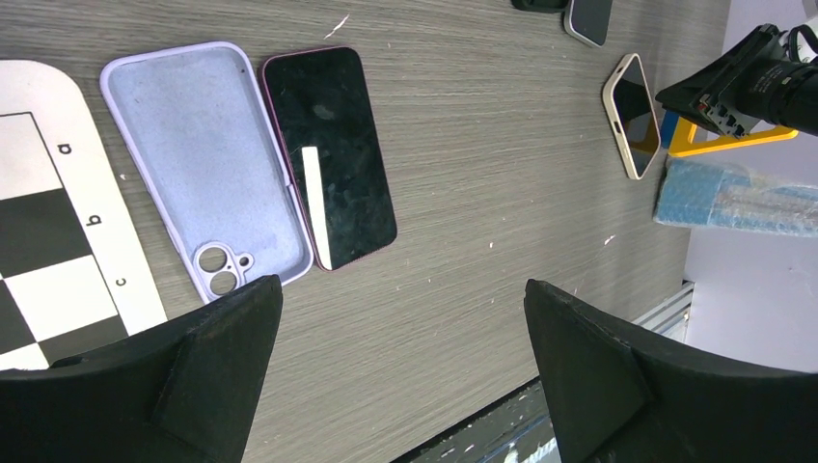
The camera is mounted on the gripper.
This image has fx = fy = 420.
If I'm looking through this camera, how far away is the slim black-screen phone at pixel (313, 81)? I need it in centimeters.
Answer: 27 centimeters
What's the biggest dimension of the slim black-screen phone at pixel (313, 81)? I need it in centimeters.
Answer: 14 centimeters
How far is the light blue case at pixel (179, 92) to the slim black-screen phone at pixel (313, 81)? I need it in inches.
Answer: 3 inches
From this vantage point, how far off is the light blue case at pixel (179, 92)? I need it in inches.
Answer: 9 inches
